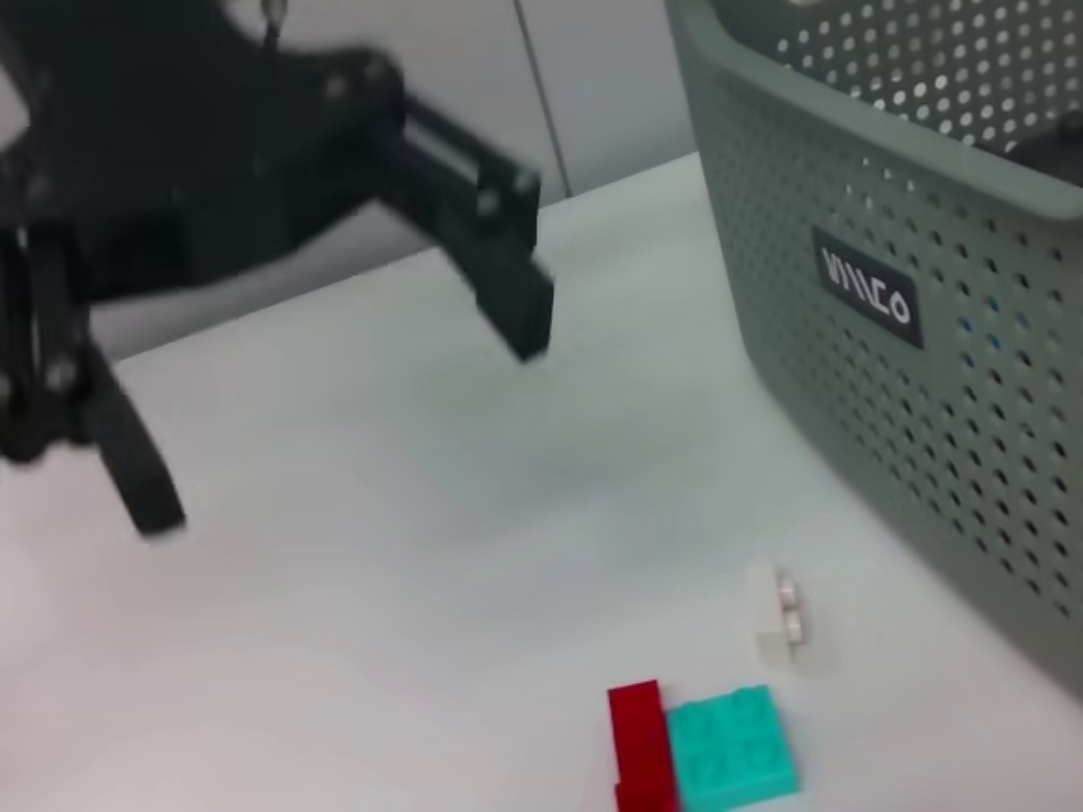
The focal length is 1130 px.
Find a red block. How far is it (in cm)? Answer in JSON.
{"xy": [638, 749], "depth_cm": 32.2}
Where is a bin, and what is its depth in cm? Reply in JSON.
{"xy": [972, 347], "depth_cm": 27.9}
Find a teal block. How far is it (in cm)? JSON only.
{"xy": [733, 749], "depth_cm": 31.5}
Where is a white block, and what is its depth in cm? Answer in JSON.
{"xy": [774, 613], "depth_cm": 34.8}
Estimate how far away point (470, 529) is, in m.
0.44
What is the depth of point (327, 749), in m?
0.37
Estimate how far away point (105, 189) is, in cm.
29.0
